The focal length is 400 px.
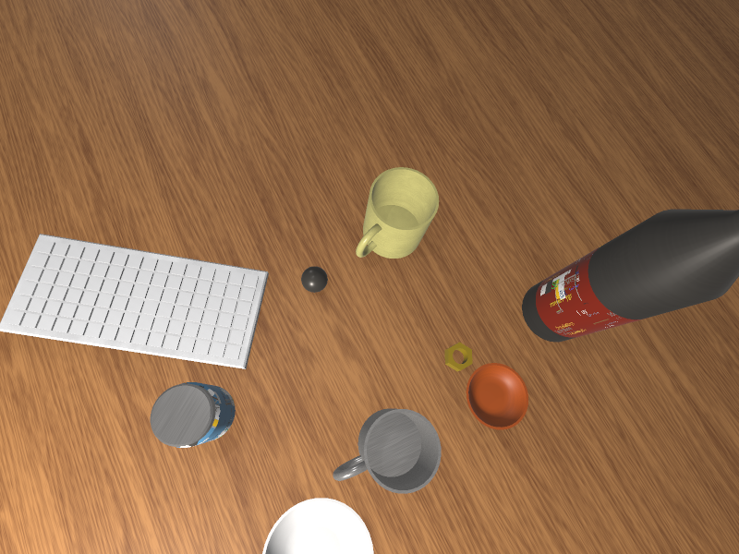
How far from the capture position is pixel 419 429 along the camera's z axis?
499 mm

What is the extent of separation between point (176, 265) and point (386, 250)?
0.279 m

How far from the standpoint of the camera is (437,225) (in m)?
0.603

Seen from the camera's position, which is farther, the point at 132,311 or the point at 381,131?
the point at 381,131

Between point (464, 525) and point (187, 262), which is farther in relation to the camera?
point (187, 262)

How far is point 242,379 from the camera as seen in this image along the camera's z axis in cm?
51.0

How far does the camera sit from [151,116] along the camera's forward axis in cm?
61.2

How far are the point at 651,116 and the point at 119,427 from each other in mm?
950

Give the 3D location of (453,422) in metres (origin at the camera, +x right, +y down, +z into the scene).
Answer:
(0.108, 0.188, 0.519)

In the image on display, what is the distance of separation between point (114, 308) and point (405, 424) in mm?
395

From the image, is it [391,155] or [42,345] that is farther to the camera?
[391,155]

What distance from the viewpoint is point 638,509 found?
1.668ft

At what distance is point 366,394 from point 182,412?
21.8 centimetres

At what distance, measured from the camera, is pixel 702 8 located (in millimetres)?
810

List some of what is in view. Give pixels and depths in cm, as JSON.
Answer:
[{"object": "nut", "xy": [464, 351], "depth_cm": 53.7}, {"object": "ball", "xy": [314, 279], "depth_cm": 52.3}, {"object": "mug", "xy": [395, 451], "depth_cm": 49.8}, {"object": "keyboard", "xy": [137, 301], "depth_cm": 51.0}]

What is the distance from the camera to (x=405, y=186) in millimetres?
548

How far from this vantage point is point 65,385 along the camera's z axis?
48.8cm

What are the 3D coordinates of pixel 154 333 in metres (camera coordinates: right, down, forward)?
(-0.267, 0.071, 0.500)
